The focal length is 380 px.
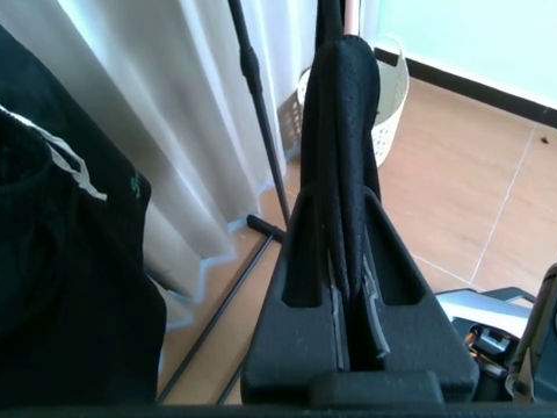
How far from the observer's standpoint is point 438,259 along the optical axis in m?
1.311

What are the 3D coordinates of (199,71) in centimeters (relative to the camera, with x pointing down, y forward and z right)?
(-30.7, 85.1, -17.6)

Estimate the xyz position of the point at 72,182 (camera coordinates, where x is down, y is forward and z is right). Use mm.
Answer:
(-31, 463, -243)

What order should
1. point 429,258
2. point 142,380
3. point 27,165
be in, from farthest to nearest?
point 429,258, point 142,380, point 27,165

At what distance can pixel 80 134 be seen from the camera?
523 millimetres

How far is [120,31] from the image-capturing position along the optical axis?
67.7cm

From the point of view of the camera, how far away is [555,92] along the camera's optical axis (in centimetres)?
142.4

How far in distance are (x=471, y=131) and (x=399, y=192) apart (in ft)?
1.487

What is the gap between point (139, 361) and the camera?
0.552 meters

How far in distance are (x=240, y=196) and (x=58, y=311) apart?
0.917 meters

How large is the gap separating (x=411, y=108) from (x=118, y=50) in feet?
4.425

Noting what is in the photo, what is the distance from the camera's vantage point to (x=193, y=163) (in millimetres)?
1033

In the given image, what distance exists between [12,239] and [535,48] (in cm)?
171.6

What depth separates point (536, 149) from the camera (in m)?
1.470

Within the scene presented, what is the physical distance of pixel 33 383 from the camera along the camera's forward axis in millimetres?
372

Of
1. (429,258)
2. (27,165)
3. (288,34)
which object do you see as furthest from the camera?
(429,258)

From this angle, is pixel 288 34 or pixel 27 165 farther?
pixel 288 34

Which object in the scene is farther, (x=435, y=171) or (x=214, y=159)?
(x=435, y=171)

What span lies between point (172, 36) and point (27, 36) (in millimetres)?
260

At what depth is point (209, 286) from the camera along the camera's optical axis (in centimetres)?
137.3

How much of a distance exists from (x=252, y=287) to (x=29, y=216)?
1035mm

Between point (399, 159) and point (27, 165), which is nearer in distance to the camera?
point (27, 165)

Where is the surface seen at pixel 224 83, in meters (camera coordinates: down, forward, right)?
(-0.313, 0.942, -0.132)
